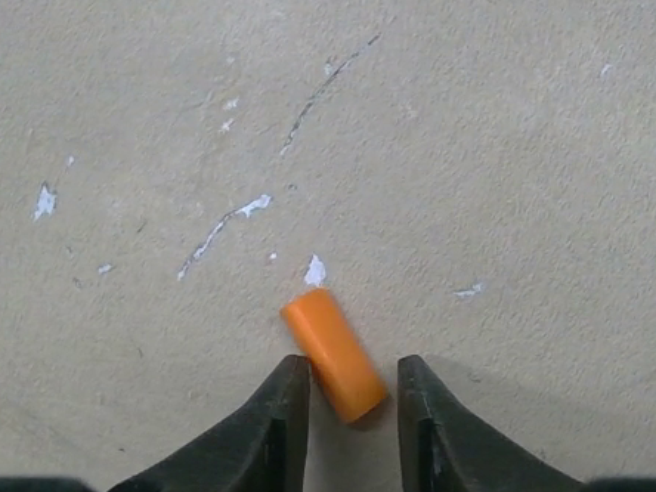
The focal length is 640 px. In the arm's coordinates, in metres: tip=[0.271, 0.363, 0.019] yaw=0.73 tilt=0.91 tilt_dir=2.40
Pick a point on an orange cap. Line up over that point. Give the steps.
Orange cap: pixel (353, 387)
Going straight down, the gripper lands at: (352, 369)
Gap right in the image ≈ 0.000 m
Gap up in the image ≈ -0.004 m
Image right, in the arm's axes = (cos(yaw), sin(yaw)) = (cos(0.73), sin(0.73)) = (0.745, 0.667)
Image up, in the arm's axes = (-sin(yaw), cos(yaw)) = (-0.667, 0.745)
Move = gap right × image right + gap up × image up = 0.000 × (0.745, 0.667) + (-0.004) × (-0.667, 0.745) = (0.003, -0.003) m
Target = tip + move = (0.271, 0.363) + (0.003, -0.003) = (0.274, 0.360) m
Distance to move = √(0.003² + (-0.003)²) = 0.004 m
Lined up to begin with (within 0.02 m)? 0.004 < 0.02, so yes
